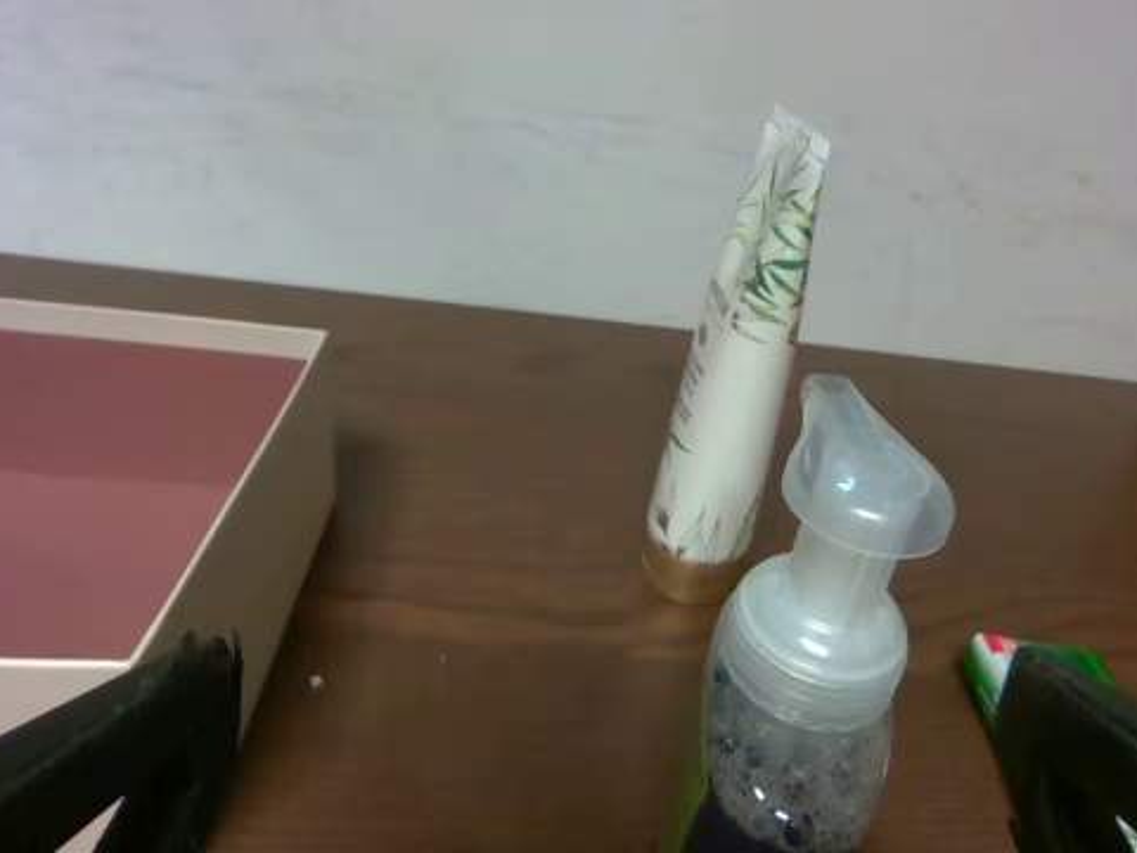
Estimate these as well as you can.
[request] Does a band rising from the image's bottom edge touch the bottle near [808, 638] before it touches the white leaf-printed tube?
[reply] yes
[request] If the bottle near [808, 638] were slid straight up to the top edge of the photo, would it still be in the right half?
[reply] yes
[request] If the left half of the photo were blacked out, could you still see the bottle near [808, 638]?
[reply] yes
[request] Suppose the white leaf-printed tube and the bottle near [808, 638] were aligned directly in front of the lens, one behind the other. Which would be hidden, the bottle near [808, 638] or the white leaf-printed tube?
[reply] the white leaf-printed tube
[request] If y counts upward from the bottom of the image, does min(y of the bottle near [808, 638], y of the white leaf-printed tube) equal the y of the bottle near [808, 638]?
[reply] yes
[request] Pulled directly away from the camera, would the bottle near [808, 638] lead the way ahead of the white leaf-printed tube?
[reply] no
